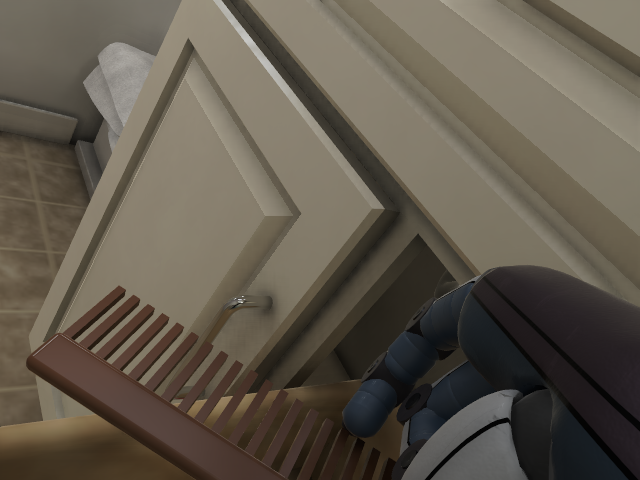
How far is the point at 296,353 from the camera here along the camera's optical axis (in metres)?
0.348

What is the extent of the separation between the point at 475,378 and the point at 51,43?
1.308m

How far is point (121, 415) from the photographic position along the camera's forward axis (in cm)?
12.8

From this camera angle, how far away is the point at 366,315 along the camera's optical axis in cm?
101.1

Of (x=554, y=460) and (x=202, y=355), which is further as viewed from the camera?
(x=202, y=355)

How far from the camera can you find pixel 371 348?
0.994 metres

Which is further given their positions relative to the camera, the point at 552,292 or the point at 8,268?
the point at 8,268

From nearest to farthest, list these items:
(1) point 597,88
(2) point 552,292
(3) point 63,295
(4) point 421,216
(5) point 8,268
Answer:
(2) point 552,292 → (1) point 597,88 → (4) point 421,216 → (3) point 63,295 → (5) point 8,268

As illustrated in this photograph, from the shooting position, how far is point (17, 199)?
43.77 inches

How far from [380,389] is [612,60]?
0.168m

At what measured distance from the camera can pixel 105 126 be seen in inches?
51.42

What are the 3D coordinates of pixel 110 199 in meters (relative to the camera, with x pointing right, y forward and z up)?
(-0.219, 0.546, 0.042)

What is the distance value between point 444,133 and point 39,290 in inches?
36.69

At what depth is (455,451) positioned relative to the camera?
74mm

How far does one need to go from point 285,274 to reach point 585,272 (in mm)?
180

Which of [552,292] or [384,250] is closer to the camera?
[552,292]

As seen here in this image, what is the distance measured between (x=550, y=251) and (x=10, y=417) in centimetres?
83.2

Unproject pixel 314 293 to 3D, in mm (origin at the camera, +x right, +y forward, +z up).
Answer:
(-3, 318, -33)

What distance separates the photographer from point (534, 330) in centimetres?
8.3

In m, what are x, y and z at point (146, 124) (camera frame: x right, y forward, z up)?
(-0.167, 0.502, 0.111)

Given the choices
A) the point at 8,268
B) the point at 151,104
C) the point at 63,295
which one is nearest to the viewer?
the point at 151,104

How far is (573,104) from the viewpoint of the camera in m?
0.216

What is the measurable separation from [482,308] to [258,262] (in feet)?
0.902
